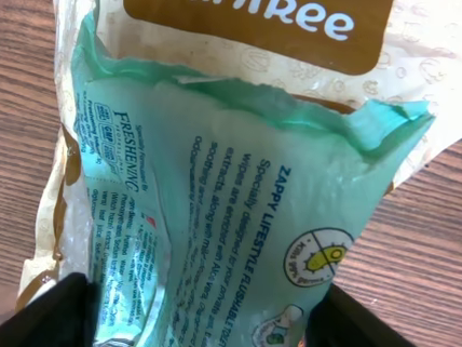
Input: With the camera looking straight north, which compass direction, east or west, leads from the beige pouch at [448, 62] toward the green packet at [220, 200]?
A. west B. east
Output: A.
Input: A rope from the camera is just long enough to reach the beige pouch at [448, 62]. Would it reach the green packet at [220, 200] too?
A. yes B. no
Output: A.
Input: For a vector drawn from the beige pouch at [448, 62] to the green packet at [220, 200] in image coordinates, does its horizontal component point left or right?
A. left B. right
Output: A.
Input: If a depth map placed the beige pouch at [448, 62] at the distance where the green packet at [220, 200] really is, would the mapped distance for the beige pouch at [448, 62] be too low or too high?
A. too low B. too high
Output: A.
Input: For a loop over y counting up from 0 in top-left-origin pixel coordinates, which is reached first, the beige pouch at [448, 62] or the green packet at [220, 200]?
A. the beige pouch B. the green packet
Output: A.
